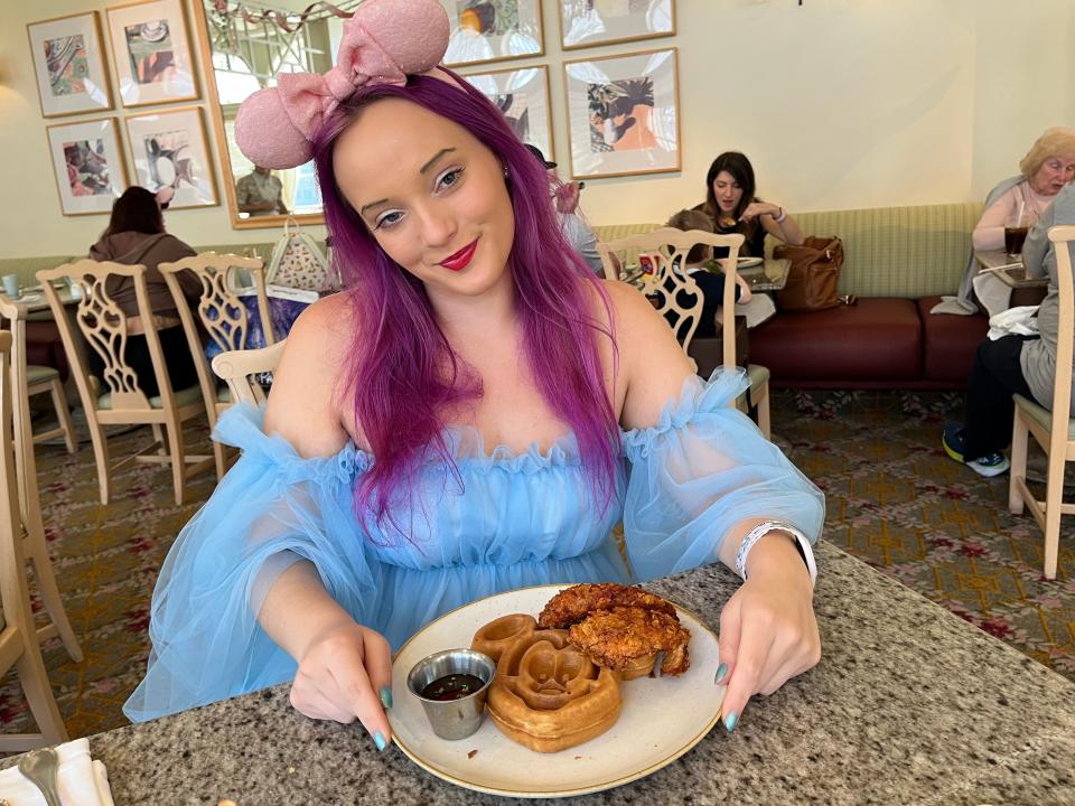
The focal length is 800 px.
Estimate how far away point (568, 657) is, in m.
0.71
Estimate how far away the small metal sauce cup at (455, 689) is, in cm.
68.2
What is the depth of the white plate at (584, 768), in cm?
65.1
